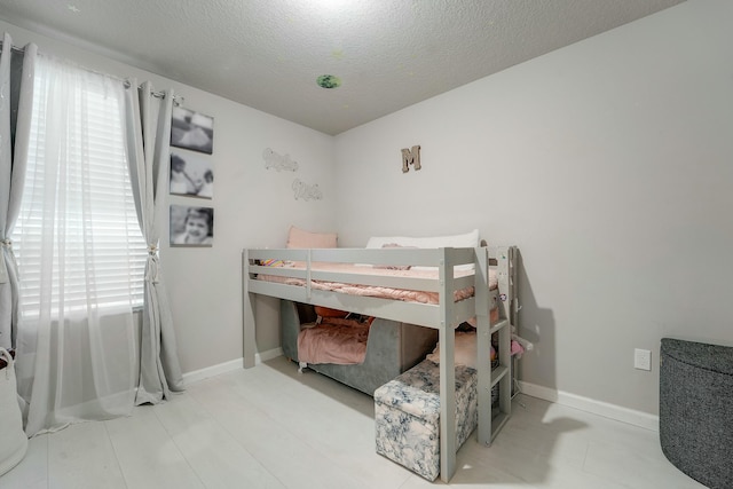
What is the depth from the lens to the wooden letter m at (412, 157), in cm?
264.1
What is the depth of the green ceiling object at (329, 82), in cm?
224.6
